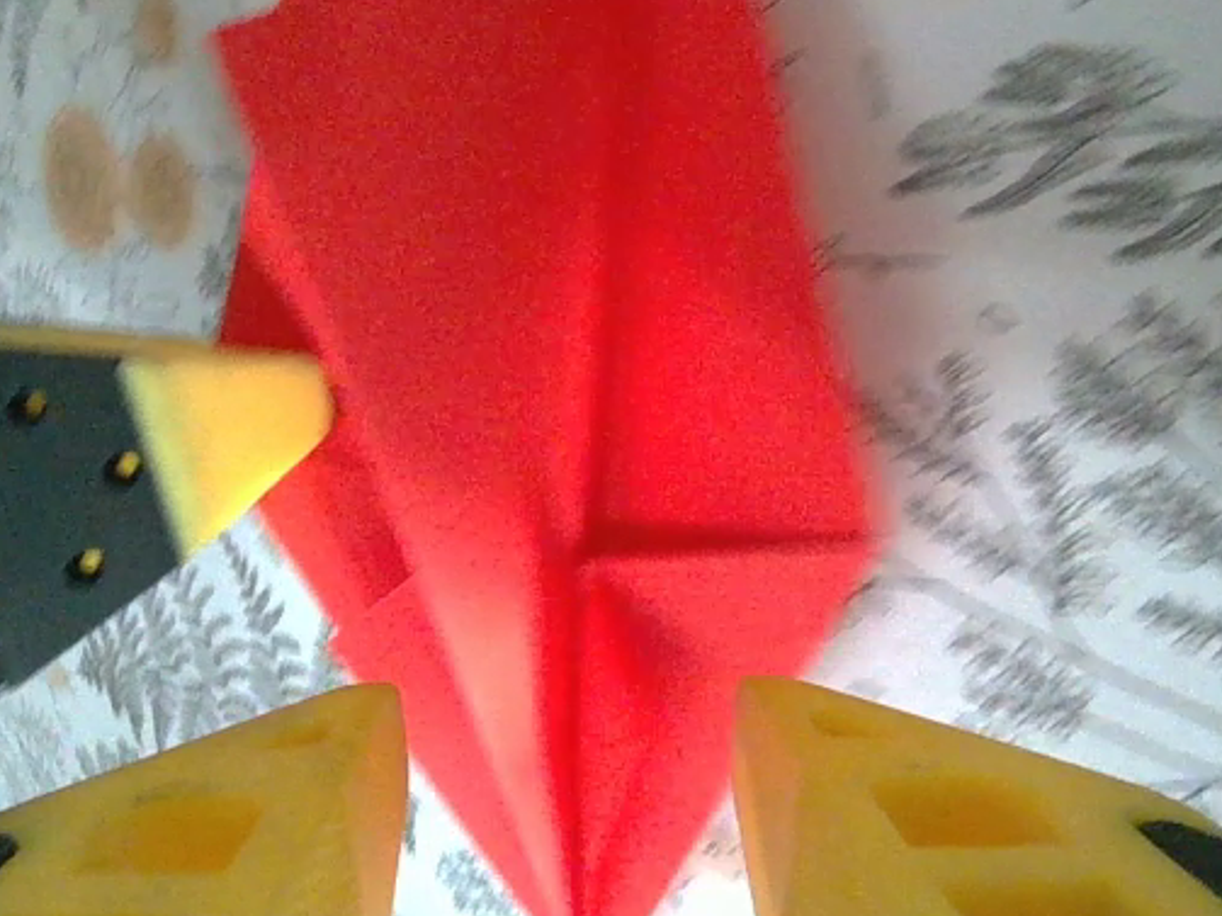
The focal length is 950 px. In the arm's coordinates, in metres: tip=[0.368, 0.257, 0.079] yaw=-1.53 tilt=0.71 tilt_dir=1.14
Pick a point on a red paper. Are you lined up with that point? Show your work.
Red paper: pixel (576, 511)
Going straight down, the gripper lands at: (812, 557)
Gap right in the image ≈ -0.035 m
Gap up in the image ≈ 0.003 m
Image right, in the arm's axes = (cos(yaw), sin(yaw)) = (cos(-1.53), sin(-1.53)) = (0.041, -0.999)
Image up, in the arm's axes = (-sin(yaw), cos(yaw)) = (0.999, 0.041)
Move = gap right × image right + gap up × image up = -0.035 × (0.041, -0.999) + 0.003 × (0.999, 0.041) = (0.002, 0.035) m
Target = tip + move = (0.368, 0.257) + (0.002, 0.035) = (0.370, 0.292) m
Length of the move = √(0.002² + 0.035²) = 0.035 m
Lined up (within 0.02 m)? 0.035 ≥ 0.02, so no
